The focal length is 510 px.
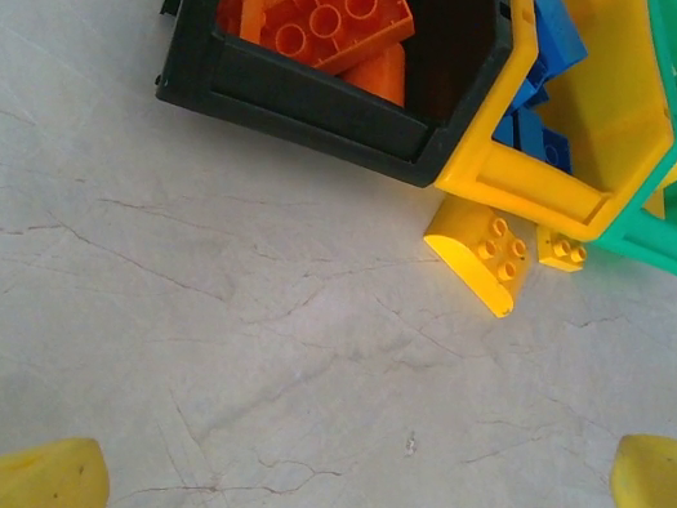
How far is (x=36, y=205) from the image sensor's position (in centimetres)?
16.9

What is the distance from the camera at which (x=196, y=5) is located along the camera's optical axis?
6.24 inches

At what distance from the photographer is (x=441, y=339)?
0.808ft

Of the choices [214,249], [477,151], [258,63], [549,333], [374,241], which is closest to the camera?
[258,63]

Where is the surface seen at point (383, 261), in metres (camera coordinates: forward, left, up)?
(0.239, -0.021, -0.003)

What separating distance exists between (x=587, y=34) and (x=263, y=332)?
270mm

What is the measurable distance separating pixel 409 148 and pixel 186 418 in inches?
5.33

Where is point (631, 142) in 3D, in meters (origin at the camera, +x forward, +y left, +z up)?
(0.274, -0.161, 0.061)

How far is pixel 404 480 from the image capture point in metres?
0.215

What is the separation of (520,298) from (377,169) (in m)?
0.129

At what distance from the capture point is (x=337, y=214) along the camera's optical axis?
0.232m

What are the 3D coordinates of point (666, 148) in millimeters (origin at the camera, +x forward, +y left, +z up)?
(259, -171, 55)

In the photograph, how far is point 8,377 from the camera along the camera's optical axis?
0.500 ft

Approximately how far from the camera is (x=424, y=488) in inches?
8.63

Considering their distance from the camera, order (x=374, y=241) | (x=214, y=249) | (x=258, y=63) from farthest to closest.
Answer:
1. (x=374, y=241)
2. (x=214, y=249)
3. (x=258, y=63)

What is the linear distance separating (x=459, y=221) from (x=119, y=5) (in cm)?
17.4

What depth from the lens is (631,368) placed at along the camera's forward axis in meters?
0.327

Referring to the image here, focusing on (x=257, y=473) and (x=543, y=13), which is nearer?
(x=257, y=473)

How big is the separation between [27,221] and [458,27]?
182mm

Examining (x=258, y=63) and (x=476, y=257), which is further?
(x=476, y=257)

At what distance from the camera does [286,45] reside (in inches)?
8.22

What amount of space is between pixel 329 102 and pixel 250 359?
101mm
